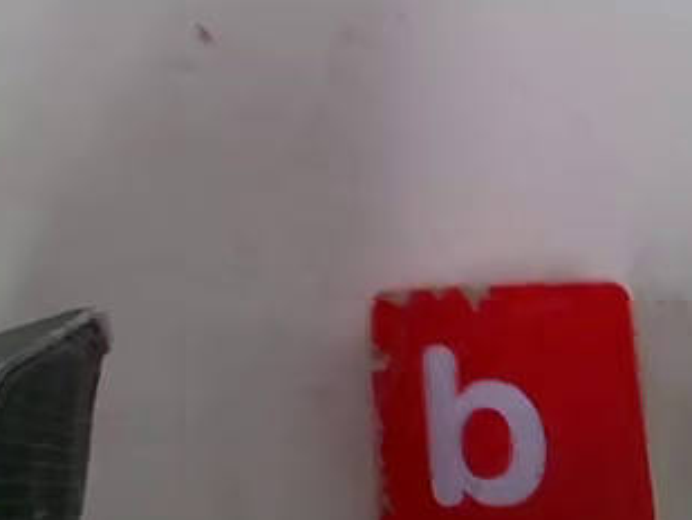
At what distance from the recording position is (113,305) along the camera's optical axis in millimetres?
110

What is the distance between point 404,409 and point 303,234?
1.13 inches

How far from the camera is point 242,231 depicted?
0.115m

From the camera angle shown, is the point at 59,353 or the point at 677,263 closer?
the point at 59,353

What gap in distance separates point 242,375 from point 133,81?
4.4 cm

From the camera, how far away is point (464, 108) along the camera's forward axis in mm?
122

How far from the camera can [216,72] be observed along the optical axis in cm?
12.2

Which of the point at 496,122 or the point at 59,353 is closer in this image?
the point at 59,353

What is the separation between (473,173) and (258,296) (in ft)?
0.109

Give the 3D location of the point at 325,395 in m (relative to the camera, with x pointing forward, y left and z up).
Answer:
(0.107, 0.003, -0.016)

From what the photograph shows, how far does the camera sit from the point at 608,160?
120mm

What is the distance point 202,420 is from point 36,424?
0.030m

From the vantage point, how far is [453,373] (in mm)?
98

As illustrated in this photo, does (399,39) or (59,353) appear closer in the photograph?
(59,353)

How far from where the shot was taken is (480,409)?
97 millimetres

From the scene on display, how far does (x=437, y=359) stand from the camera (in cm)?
9.9

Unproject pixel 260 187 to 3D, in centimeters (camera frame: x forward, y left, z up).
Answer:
(11.7, 1.1, 1.0)

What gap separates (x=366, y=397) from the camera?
10.8 cm

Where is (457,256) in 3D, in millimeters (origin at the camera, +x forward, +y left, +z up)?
(115, -14, 0)

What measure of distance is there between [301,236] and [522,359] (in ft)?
0.109

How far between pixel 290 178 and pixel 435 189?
19 mm
